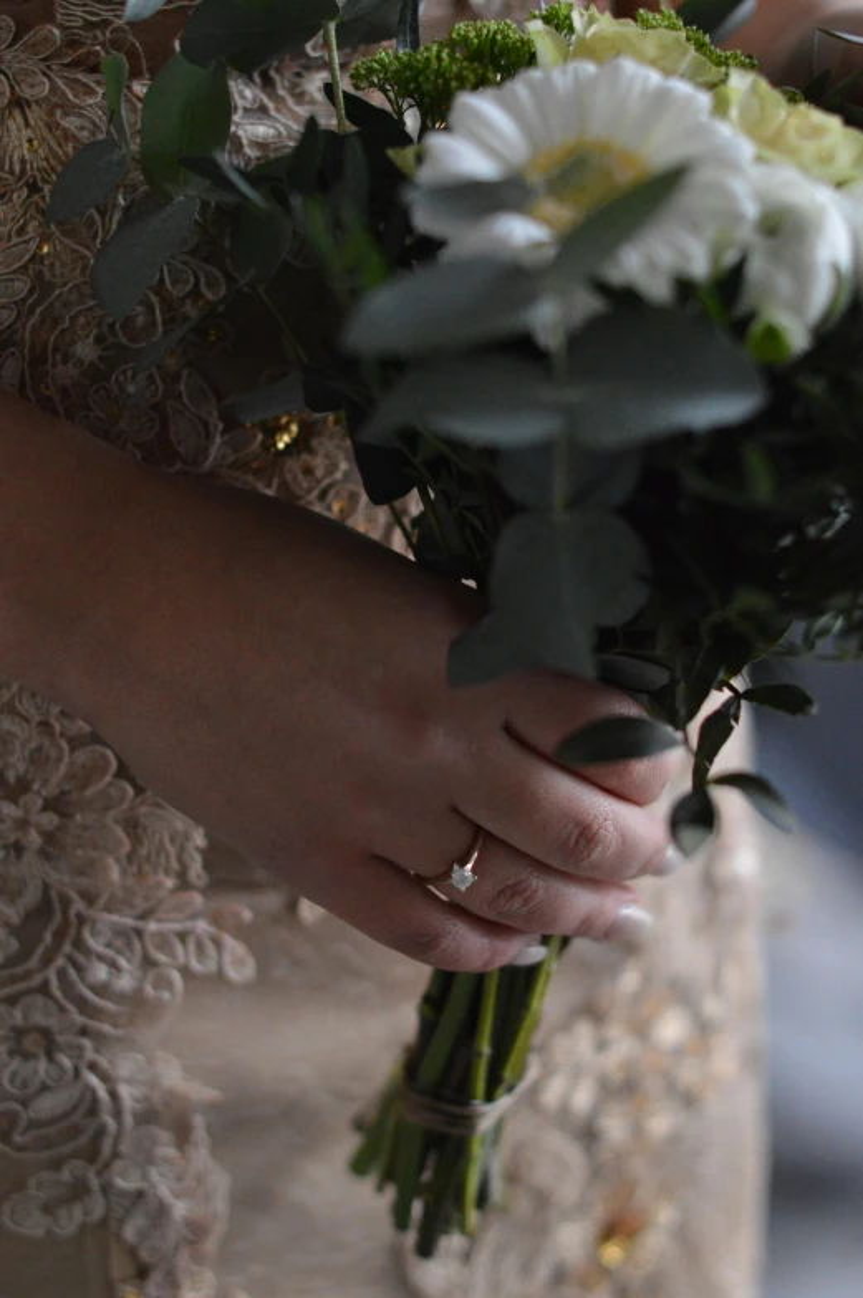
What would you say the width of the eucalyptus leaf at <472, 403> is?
0.9 in

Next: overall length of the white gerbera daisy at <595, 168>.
3.5 in

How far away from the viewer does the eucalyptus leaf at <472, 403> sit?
18.8 in

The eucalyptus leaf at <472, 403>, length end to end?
1.8 in

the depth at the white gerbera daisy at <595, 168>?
19.9 in

